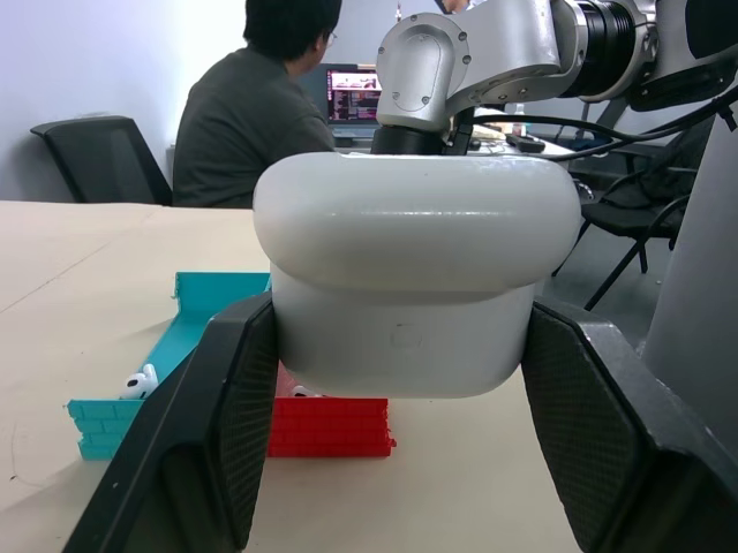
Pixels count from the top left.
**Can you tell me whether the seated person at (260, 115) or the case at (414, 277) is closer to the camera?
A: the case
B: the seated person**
A

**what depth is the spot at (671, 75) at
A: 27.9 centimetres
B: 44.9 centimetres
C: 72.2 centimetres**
A

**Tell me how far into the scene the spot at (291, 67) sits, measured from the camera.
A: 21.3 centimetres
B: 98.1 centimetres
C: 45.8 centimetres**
B

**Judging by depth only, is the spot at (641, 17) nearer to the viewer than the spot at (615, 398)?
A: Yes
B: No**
B

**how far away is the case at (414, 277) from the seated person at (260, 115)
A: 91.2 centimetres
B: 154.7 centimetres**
A

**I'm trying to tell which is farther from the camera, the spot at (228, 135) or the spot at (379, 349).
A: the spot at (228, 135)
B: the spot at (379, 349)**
A

